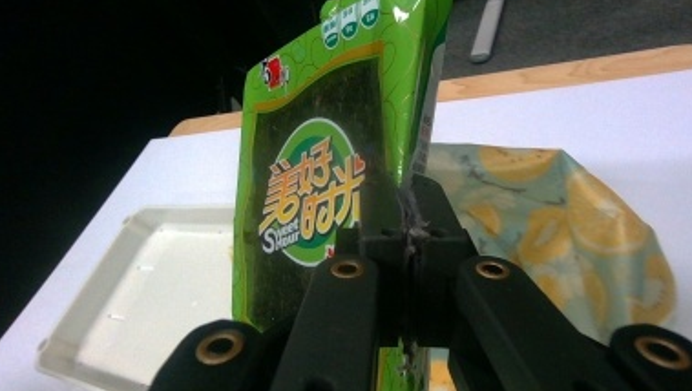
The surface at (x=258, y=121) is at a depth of 19.4 cm.
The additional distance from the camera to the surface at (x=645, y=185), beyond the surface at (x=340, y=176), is 15.7 cm.
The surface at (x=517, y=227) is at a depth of 28.8 cm.
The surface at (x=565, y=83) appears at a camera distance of 40.7 cm.
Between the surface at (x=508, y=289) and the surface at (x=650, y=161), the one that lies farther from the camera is the surface at (x=650, y=161).
